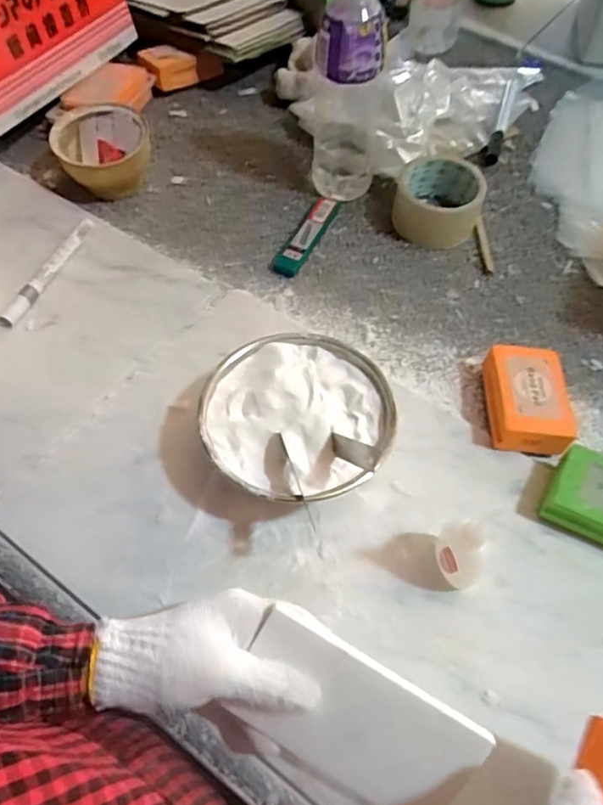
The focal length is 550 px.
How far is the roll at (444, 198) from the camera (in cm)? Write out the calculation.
Edge pixels: (392, 204), (483, 204)
Actual size ≈ 9.5 cm
Size in the image = 483 - 392 = 91 px
Depth = focal length × actual size / size in the image = 550 × 9.5 / 91 = 57.4 cm
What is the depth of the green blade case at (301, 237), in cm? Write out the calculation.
Edge pixels: (333, 199), (279, 275)
Actual size ≈ 9.8 cm
Size in the image = √((333 - 279)² + (275 - 199)²) = 93 px
Depth = focal length × actual size / size in the image = 550 × 9.8 / 93 = 58.0 cm
